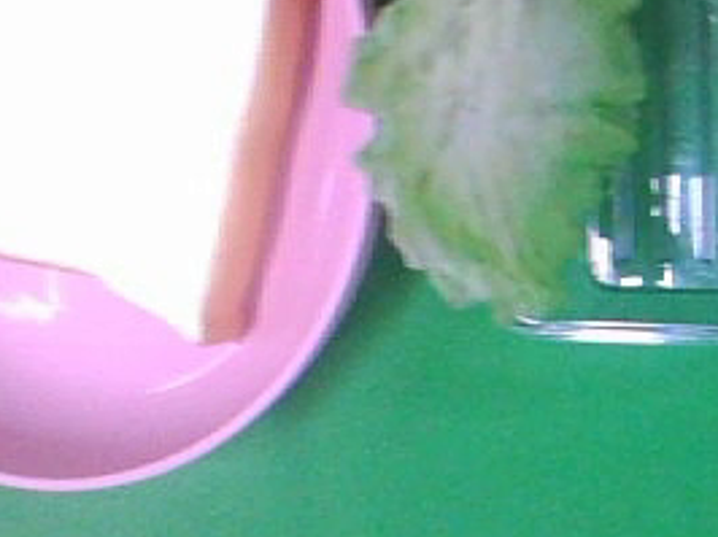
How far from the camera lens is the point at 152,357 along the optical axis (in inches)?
15.48

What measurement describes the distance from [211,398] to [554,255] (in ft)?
0.377

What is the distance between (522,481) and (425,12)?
0.465 ft

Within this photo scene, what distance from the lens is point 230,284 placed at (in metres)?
0.369

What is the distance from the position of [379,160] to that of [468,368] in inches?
4.55

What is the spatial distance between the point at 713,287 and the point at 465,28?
0.322 feet

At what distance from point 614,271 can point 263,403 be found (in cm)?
9.5

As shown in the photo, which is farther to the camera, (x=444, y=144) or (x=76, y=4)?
(x=76, y=4)

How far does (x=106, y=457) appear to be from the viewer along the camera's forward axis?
38.3cm

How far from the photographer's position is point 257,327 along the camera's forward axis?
0.377 meters

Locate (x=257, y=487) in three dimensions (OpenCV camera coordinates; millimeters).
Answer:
(-28, 62, 387)

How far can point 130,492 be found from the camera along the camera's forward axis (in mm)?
407

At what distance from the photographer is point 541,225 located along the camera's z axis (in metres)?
0.300

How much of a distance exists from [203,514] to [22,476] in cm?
4.9

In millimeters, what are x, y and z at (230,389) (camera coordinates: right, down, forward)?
(-34, 33, 372)

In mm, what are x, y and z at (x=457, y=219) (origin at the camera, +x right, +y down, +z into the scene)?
(20, -10, 274)

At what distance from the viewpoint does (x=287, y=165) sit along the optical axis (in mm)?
371

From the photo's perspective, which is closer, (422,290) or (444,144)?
(444,144)

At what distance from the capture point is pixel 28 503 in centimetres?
42.3

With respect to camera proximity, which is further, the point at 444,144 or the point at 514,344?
the point at 514,344

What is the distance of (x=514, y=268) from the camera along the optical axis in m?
0.284
